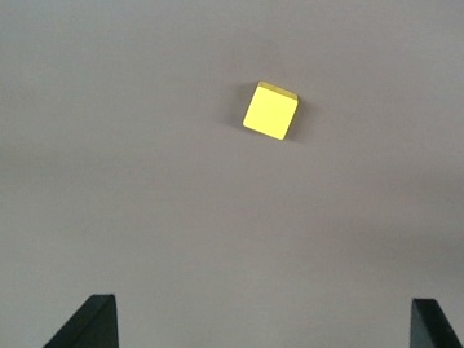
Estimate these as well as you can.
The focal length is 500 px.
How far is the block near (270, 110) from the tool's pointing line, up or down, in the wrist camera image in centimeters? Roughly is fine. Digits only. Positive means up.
3
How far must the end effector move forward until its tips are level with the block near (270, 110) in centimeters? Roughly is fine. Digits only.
41
